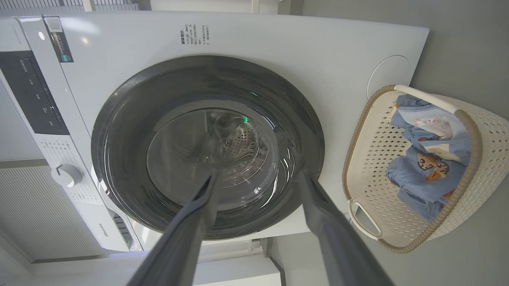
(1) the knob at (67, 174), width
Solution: Looks like 0.05m.
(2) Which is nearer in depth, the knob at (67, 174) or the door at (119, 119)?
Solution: Going with the door.
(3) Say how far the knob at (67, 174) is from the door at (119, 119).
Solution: Close to 0.20m.
